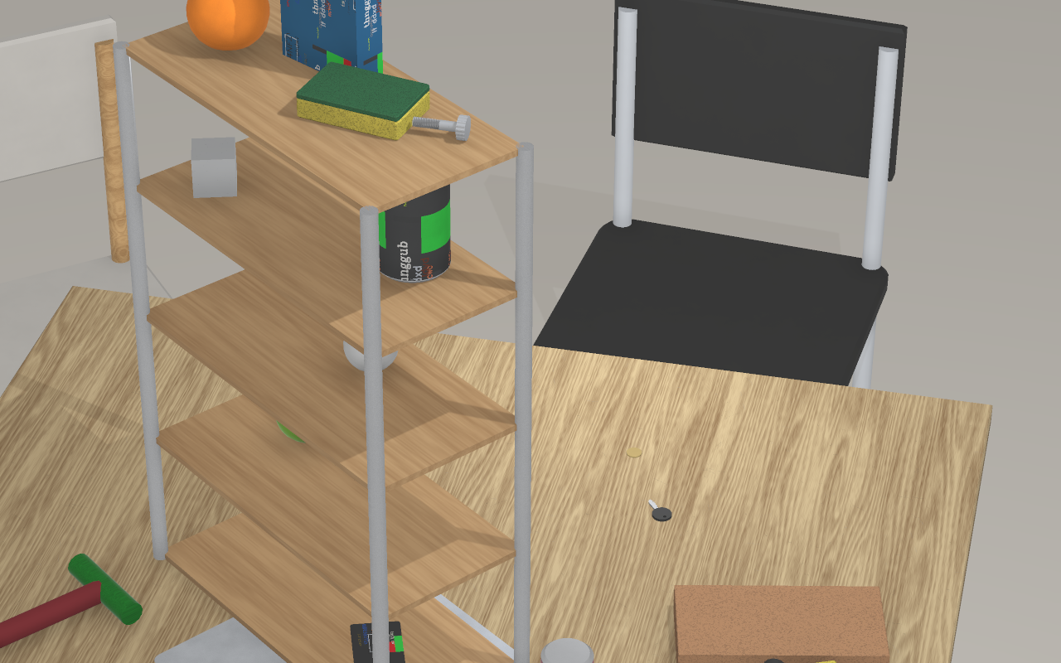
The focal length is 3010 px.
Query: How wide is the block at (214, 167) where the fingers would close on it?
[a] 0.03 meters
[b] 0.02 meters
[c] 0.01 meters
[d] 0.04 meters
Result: [d] 0.04 meters
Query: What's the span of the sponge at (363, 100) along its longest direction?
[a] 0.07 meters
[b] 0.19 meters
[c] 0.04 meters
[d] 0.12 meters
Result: [d] 0.12 meters
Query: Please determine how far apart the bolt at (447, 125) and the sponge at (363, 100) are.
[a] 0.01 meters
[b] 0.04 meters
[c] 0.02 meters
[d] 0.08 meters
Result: [d] 0.08 meters
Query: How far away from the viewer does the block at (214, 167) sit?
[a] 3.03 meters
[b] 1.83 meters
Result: [a] 3.03 meters
